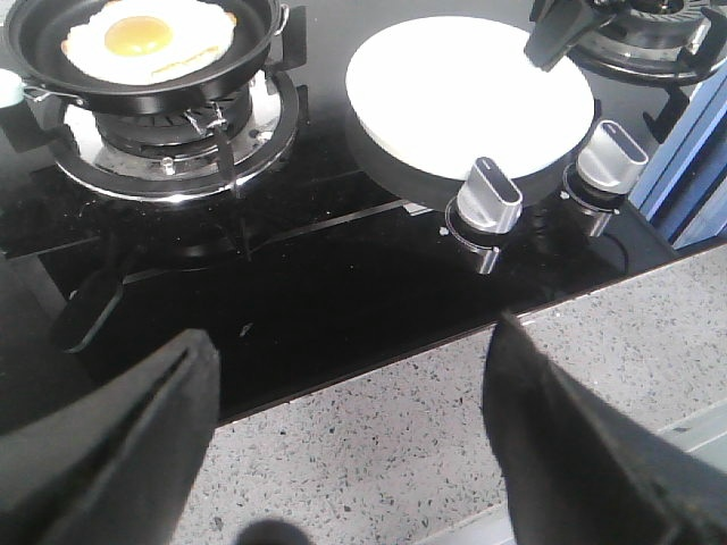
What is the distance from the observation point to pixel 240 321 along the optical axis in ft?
1.028

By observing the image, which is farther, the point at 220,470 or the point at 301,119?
the point at 301,119

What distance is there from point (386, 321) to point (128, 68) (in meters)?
0.217

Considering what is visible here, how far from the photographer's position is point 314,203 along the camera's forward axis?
1.217ft

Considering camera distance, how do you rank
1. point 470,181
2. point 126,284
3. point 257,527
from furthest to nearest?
point 470,181
point 126,284
point 257,527

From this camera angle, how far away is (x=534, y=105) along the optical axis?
0.427 meters

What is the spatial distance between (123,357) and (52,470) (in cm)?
25.2

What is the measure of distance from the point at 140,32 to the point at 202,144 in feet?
0.252

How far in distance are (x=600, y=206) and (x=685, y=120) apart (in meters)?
0.128

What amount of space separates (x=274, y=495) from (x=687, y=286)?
0.881 feet

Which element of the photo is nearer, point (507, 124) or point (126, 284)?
point (126, 284)

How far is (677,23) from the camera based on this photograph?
18.77 inches

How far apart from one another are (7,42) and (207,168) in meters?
0.129

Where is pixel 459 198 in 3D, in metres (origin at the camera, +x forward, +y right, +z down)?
(0.356, 0.061, -0.031)

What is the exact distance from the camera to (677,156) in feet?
1.345

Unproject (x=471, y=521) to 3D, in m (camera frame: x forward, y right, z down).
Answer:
(0.258, 0.049, 0.126)

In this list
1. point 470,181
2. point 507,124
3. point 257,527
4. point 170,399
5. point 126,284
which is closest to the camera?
point 170,399

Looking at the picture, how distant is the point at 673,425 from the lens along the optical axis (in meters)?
0.289

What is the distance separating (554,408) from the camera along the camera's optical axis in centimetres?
8.8

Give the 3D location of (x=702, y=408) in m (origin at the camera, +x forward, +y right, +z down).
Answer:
(0.296, 0.178, 0.085)

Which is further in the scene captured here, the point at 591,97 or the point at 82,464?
the point at 591,97

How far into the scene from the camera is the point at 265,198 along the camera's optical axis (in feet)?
1.222

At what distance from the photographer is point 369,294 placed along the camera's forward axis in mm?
329
